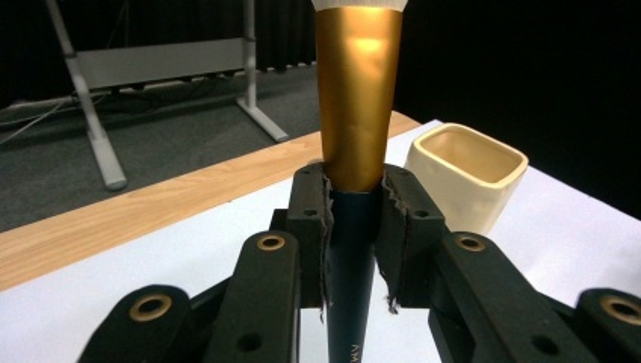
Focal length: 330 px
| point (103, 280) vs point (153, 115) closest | point (103, 280) |
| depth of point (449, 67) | 115 cm |
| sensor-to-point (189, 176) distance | 42 cm |
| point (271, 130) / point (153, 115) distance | 65 cm |
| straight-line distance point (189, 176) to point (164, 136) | 134 cm |
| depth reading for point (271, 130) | 167 cm |
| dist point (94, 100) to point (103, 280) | 190 cm |
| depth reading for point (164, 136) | 160 cm |
